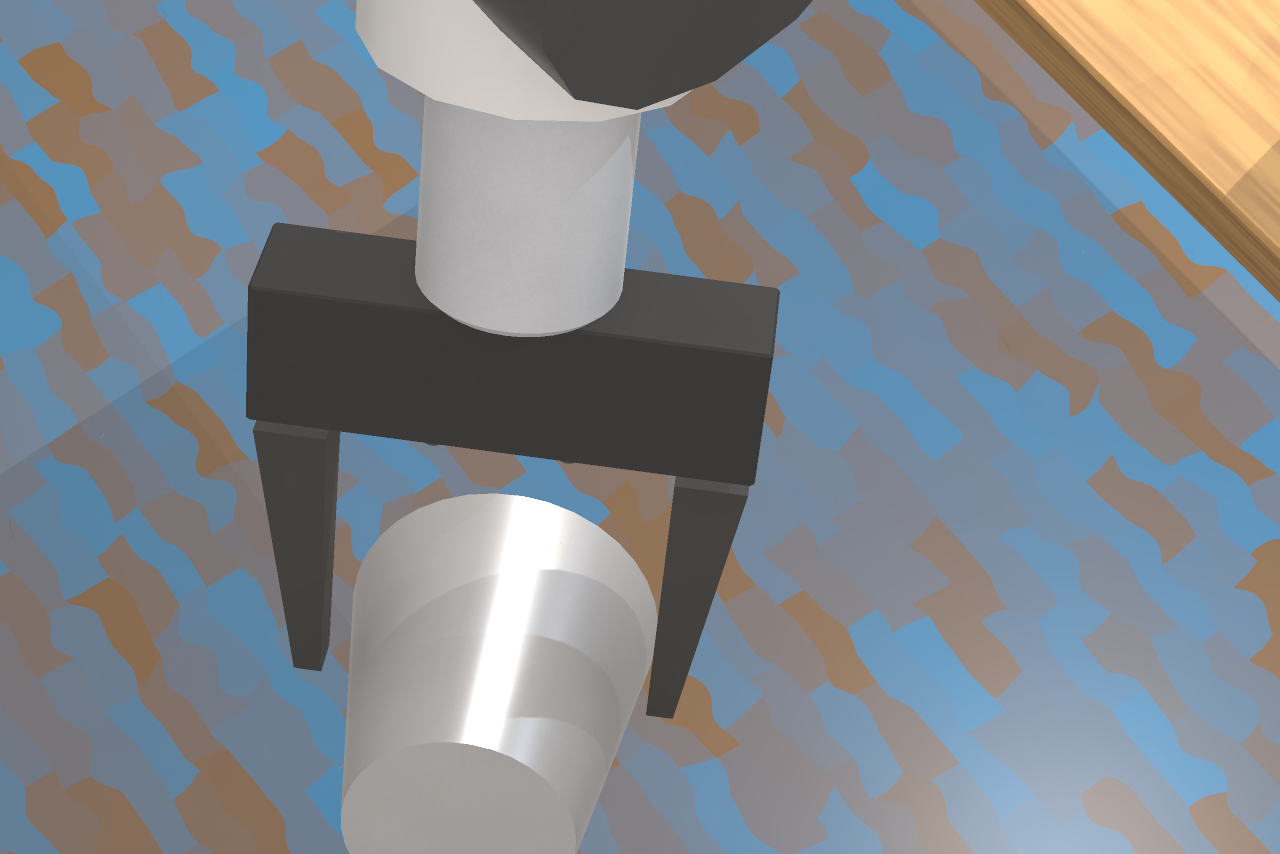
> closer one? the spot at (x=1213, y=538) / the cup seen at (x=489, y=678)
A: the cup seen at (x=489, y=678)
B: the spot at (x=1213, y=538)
A
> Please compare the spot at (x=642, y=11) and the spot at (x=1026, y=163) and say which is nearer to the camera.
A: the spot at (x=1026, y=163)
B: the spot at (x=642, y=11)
B
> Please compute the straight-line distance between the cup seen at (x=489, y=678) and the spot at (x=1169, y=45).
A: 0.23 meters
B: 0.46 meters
B
